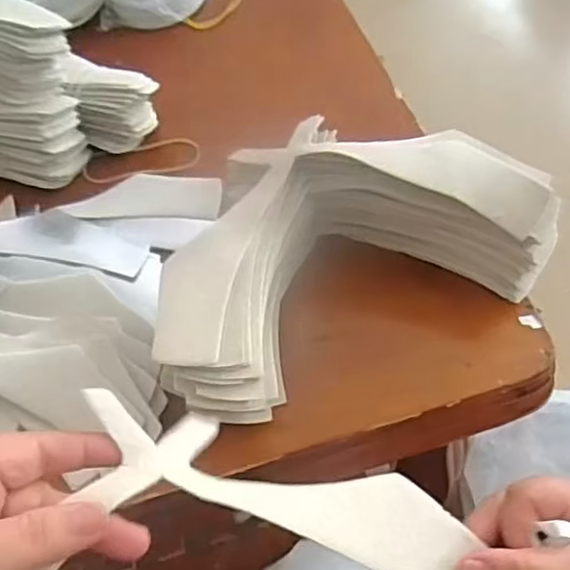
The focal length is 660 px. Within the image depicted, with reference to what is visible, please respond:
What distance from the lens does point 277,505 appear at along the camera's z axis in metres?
0.299

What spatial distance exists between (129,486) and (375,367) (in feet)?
0.793

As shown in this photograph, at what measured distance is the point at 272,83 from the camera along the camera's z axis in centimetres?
66.6

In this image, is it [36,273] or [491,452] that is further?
[491,452]

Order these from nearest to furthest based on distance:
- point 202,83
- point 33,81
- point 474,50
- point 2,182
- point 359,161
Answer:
1. point 359,161
2. point 33,81
3. point 2,182
4. point 202,83
5. point 474,50

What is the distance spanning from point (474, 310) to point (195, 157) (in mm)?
280

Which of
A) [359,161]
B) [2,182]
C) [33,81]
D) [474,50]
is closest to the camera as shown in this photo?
[359,161]

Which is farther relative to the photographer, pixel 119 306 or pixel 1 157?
pixel 1 157

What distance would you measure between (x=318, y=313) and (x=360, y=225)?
75 mm

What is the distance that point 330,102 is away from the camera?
2.114ft

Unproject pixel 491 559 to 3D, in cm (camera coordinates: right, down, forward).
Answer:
(9.7, 12.9, 29.6)

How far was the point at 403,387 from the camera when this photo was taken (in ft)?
1.527

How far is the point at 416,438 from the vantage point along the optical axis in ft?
1.500

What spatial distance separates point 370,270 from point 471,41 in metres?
1.199

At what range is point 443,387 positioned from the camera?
46.2 centimetres

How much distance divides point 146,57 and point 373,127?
0.792 ft

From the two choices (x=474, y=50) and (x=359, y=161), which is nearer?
(x=359, y=161)

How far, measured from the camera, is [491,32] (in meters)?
1.543

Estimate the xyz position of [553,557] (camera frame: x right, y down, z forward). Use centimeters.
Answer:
(12.4, 12.5, 29.0)

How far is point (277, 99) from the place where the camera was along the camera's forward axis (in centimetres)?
65.2

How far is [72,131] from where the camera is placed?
22.47 inches

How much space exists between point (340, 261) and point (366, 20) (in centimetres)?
195.3

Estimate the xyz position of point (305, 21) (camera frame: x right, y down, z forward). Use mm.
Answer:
(22, -272, 719)
